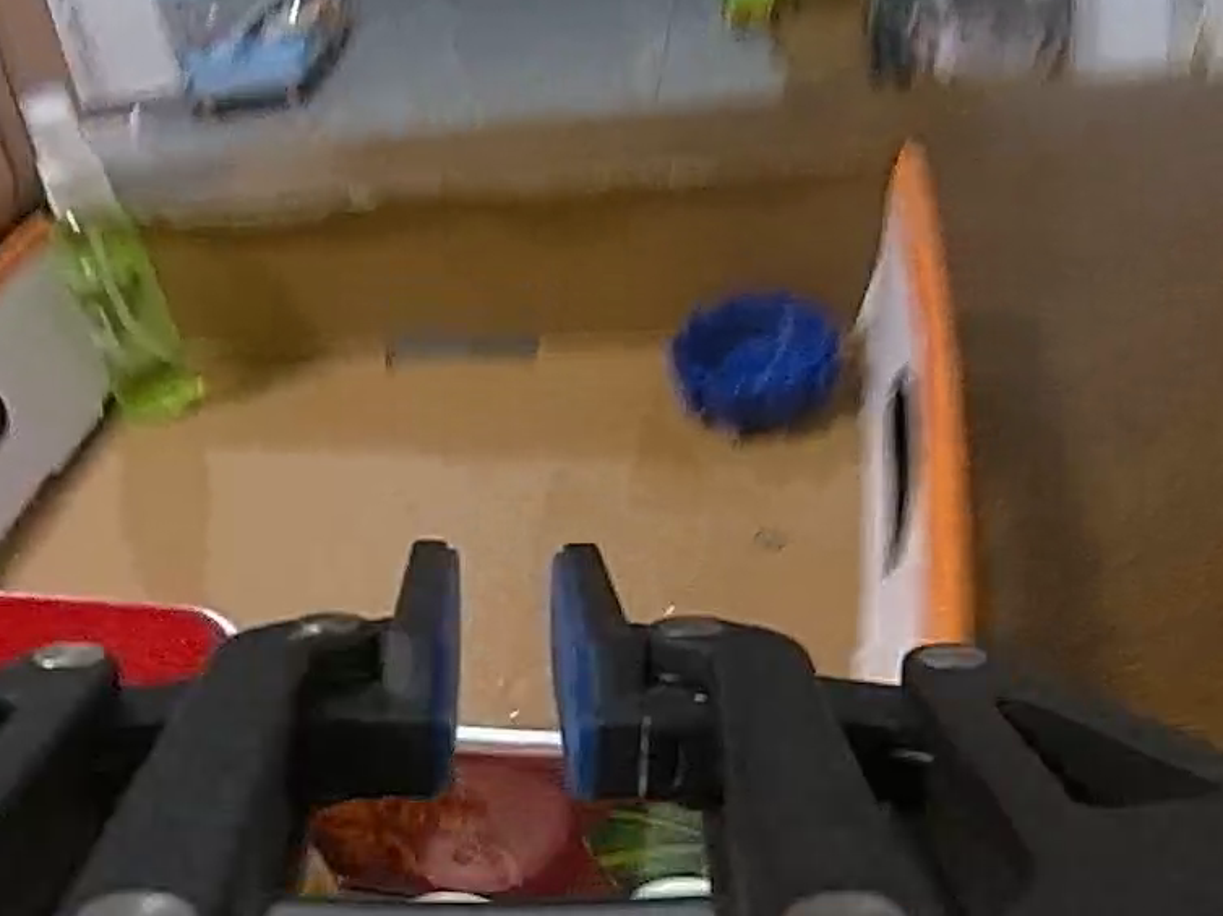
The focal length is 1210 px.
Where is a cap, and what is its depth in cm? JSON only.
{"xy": [758, 362], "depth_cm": 36.4}
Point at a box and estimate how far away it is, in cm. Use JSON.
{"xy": [925, 286], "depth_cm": 28.9}
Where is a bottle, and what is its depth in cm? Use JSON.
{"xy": [114, 286], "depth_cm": 41.1}
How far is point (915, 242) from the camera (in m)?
0.308
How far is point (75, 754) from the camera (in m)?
0.080
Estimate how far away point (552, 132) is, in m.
0.593
